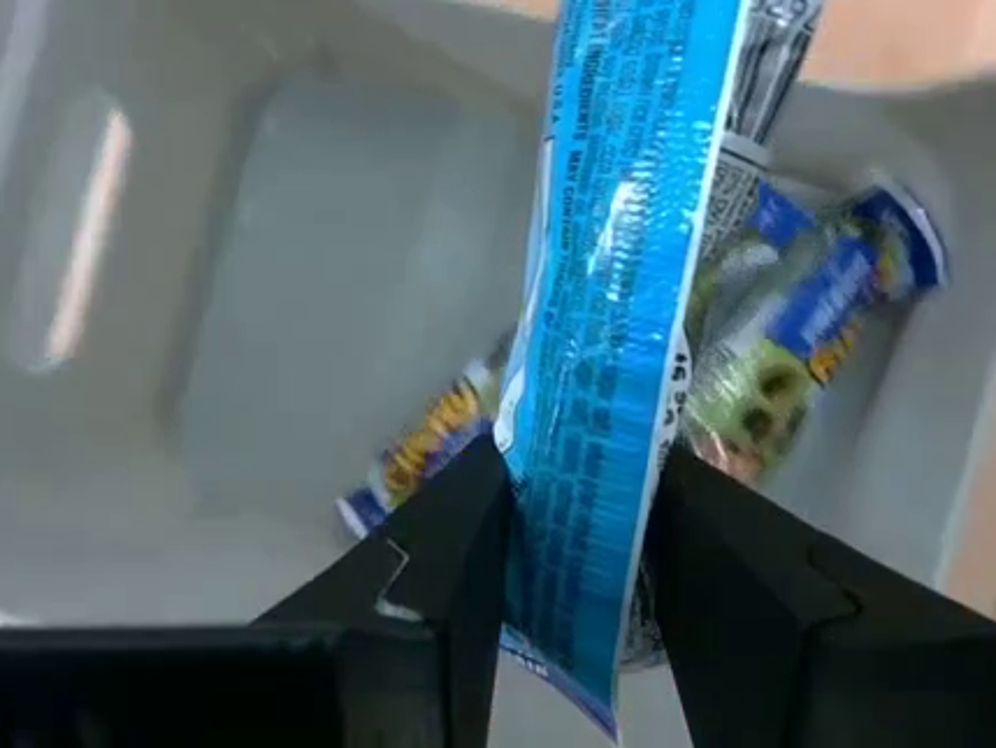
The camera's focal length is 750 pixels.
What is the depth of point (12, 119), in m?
0.134
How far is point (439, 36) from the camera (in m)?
0.169
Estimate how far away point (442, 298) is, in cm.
20.3
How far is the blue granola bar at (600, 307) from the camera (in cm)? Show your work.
Physical size ≈ 1.7 cm
Opposite edges: (528, 294), (681, 323)
Size in the image = √((681 − 528)² + (323 − 294)²) = 156 px
Depth = focal length × physical size ÷ size in the image = 750 × 1.7 ÷ 156 = 8.2 cm
